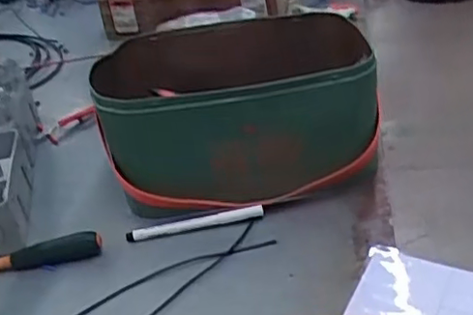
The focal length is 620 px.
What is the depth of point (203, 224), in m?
0.644
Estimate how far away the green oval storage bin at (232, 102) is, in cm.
73.9
